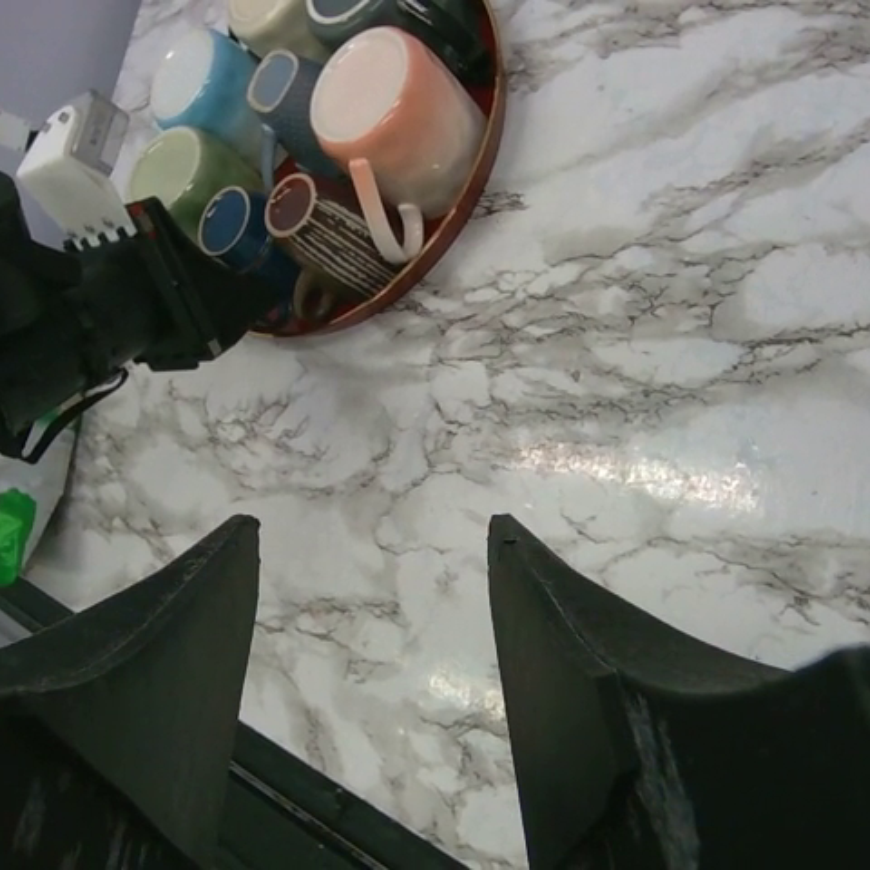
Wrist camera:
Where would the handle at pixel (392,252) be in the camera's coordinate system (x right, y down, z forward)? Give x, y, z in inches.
(-0.2, -4.6, 17.5)

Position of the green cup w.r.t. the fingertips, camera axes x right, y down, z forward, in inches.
(-5.7, -8.2, 13.6)

